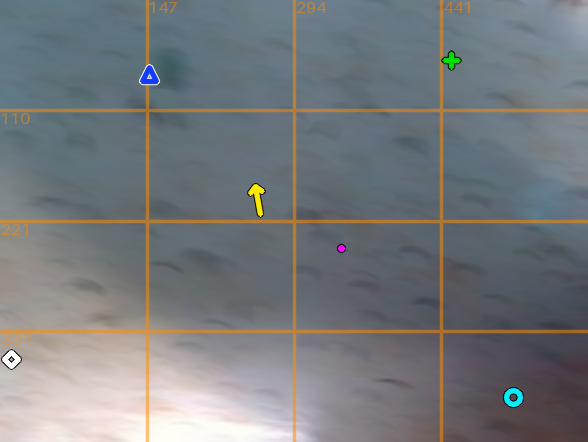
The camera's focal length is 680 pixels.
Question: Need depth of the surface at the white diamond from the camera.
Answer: 0.10 meters, roughly.

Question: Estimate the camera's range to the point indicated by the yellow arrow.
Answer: 0.10 meters from the camera.

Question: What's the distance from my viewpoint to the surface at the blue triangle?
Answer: It's 0.10 meters away.

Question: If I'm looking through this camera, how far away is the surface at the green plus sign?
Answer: About 0.10 meters from the camera.

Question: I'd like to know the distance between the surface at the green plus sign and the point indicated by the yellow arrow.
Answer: My estimate is 0.04 meters.

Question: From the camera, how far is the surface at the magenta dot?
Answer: The surface at the magenta dot sits about 0.11 meters away.

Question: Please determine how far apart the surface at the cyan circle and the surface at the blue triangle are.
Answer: 0.08 meters or so.

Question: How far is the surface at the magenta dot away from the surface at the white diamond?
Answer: roughly 0.05 meters

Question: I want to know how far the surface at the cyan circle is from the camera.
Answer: The depth is 0.12 meters.

